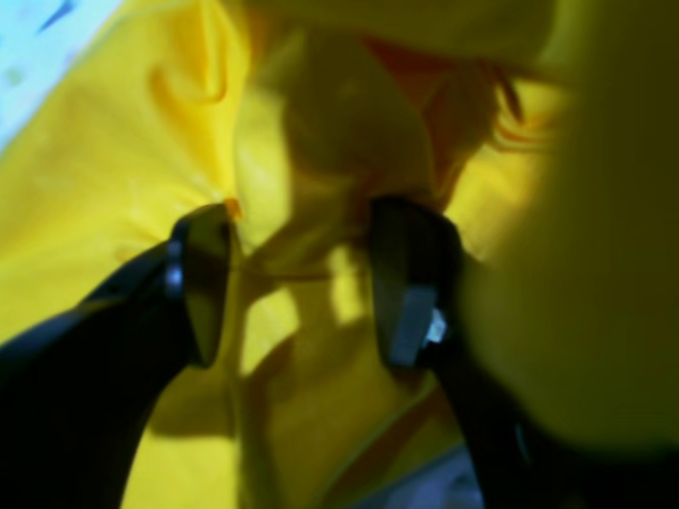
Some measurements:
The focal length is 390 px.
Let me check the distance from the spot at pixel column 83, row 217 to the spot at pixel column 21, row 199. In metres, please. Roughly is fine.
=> 0.02 metres.
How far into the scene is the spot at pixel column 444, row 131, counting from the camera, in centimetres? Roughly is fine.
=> 10 centimetres.
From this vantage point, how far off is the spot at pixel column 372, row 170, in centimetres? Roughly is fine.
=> 10 centimetres.
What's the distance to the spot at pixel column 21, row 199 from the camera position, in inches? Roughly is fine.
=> 5 inches.
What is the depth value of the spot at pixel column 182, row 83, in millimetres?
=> 109 millimetres.
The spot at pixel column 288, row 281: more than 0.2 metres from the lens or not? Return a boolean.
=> False
